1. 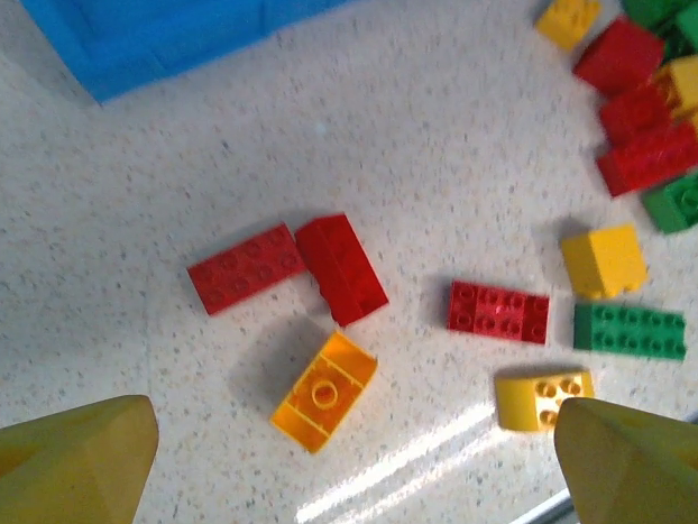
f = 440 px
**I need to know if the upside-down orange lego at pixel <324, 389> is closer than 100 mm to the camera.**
Nope.

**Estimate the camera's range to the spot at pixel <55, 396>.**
253 mm.

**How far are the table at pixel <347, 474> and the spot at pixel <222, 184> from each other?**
196 mm.

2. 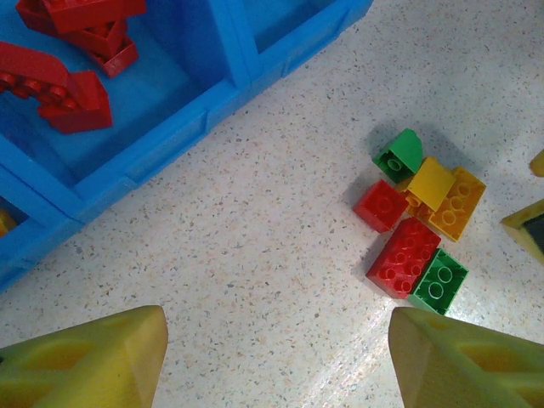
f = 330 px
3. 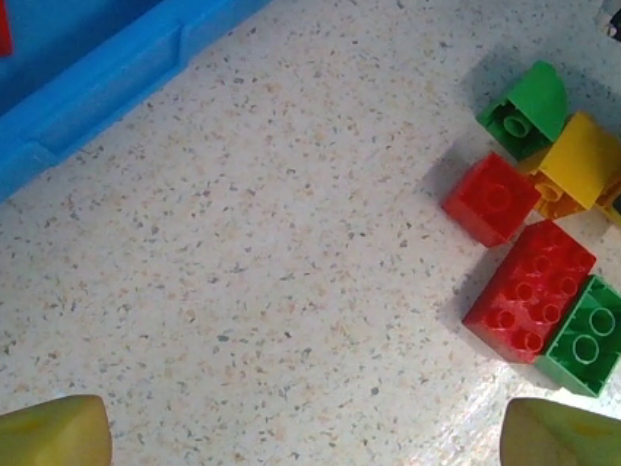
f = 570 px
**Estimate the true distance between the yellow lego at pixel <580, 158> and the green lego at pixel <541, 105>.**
31 mm.

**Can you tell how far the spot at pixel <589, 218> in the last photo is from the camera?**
302 mm.

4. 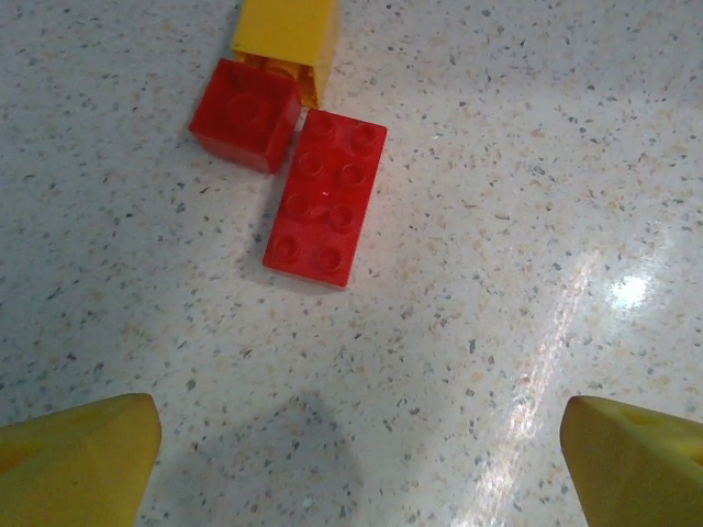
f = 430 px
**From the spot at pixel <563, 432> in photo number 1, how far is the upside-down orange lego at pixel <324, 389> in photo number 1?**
161 mm.

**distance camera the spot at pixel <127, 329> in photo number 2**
75 mm.

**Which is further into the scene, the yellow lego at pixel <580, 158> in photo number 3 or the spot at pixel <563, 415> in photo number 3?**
The yellow lego at pixel <580, 158> in photo number 3.

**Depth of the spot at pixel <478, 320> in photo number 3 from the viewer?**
266 mm.

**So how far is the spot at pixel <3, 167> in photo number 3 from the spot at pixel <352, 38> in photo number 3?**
179 mm.

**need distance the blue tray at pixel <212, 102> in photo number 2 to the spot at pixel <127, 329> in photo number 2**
188 mm.

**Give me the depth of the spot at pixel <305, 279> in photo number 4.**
161 mm.

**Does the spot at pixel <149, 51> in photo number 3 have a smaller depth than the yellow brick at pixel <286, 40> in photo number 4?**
Nope.

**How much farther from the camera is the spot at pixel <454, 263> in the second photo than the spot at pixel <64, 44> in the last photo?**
90 mm.

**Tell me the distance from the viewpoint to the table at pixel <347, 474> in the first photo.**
264 mm.

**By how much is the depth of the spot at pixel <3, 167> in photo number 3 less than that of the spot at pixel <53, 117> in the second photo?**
38 mm.

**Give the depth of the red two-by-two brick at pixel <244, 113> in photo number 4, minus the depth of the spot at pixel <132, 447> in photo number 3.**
-83 mm.

